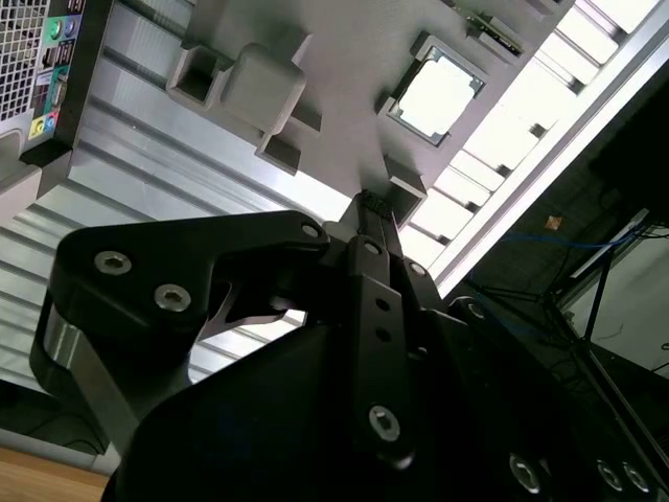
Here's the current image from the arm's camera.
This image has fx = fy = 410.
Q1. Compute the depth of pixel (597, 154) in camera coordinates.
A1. Estimated at 46.1 inches.

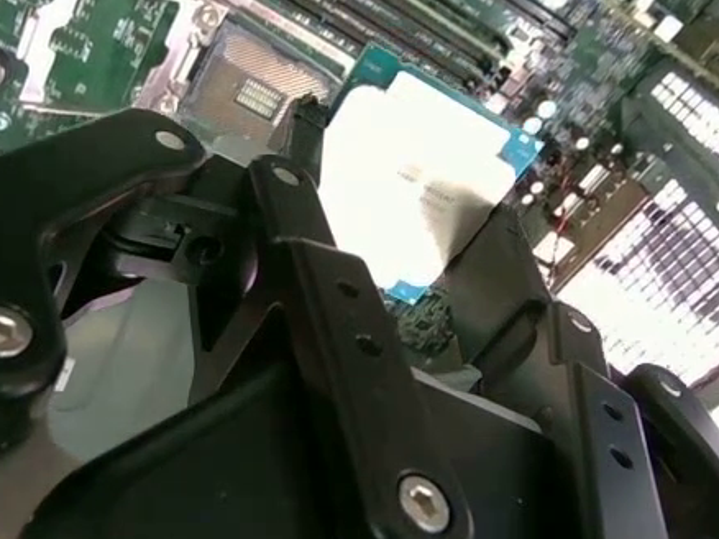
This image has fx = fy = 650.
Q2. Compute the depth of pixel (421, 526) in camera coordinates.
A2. Estimated at 2.5 inches.

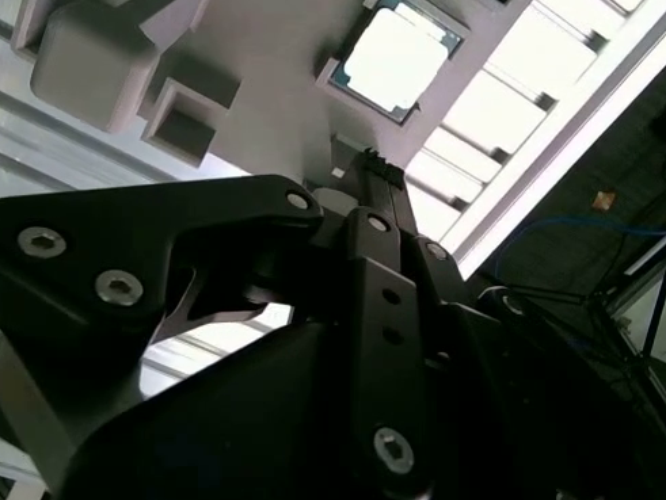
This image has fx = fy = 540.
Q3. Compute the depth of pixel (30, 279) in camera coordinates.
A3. Estimated at 2.8 inches.

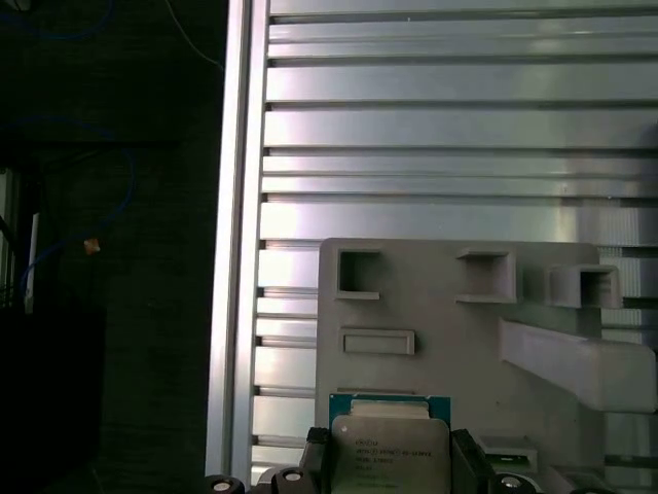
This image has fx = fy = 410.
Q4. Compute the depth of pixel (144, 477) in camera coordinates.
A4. Estimated at 46.0 inches.

